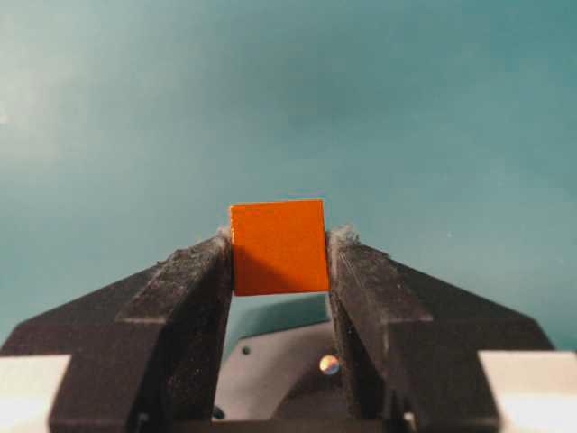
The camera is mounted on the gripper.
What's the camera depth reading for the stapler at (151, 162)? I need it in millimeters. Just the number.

stapler not found

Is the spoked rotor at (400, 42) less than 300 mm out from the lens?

spoked rotor not visible

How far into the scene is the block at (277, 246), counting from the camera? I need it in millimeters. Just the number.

157

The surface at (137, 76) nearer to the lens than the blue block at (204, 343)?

no blue block in this image

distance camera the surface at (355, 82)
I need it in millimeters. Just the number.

356

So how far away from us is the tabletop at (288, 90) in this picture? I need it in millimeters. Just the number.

359

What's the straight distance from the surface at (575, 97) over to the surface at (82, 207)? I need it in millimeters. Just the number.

305

